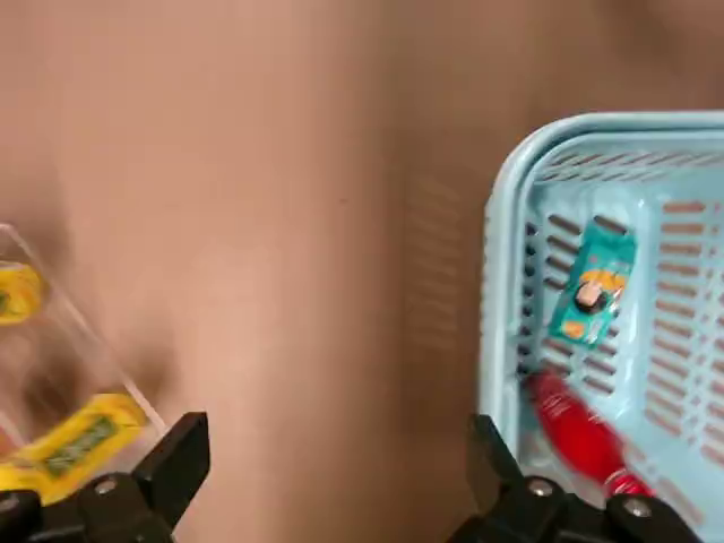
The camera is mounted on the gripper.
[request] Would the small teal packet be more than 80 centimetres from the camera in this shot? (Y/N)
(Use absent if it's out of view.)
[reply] N
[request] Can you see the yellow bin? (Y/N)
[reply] N
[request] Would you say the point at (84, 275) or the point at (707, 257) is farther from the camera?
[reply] the point at (84, 275)
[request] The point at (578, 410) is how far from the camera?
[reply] 39.8 centimetres
